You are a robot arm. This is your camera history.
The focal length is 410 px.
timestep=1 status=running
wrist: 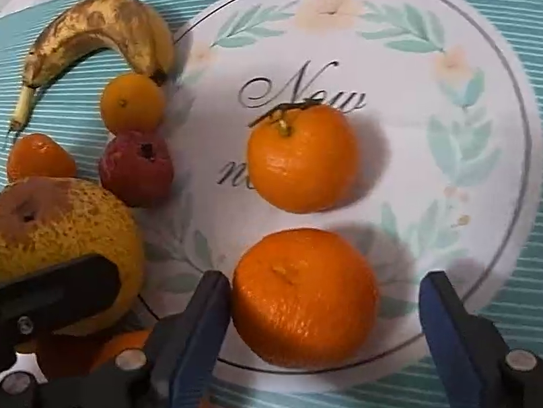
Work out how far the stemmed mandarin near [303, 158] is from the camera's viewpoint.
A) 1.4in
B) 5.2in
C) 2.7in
B
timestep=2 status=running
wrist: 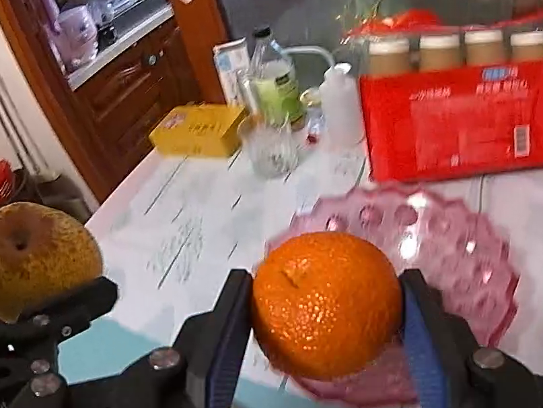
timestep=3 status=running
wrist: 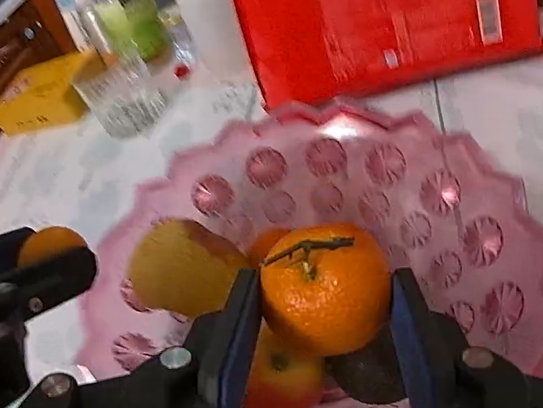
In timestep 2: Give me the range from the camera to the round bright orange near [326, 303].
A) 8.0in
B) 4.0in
B
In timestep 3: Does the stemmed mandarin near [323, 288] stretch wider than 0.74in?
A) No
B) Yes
B
